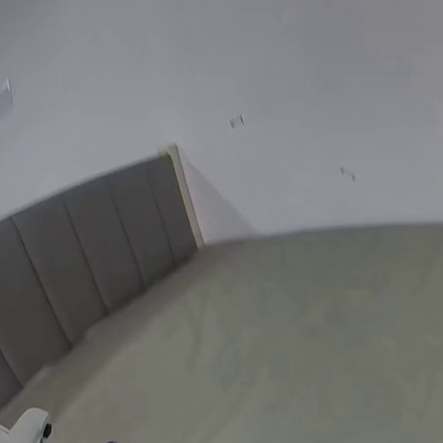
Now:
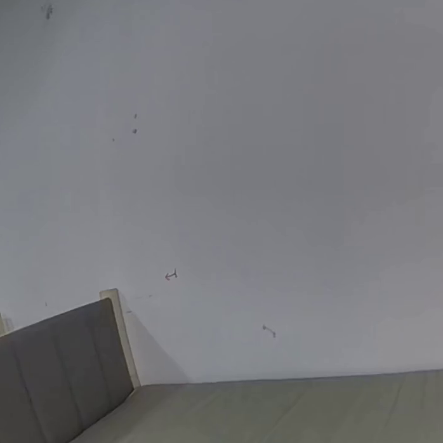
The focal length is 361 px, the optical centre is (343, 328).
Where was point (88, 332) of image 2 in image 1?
[148, 189]
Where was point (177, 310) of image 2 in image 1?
[244, 159]
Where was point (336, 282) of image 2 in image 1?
[423, 121]
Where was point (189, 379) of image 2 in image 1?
[258, 233]
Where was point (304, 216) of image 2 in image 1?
[386, 50]
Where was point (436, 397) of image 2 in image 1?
out of view
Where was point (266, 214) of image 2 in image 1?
[344, 50]
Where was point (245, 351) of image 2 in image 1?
[320, 197]
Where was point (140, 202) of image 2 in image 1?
[199, 51]
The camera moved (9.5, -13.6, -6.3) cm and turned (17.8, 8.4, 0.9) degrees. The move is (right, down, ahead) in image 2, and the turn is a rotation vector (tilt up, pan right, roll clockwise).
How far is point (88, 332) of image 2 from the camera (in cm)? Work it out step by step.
Match in image 1: (148, 189)
Lens distortion: too large to triangulate
Estimated depth ≈ 100.4 cm
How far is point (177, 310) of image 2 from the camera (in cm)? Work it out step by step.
Match in image 1: (244, 159)
Lens distortion: too large to triangulate
Estimated depth ≈ 118.0 cm
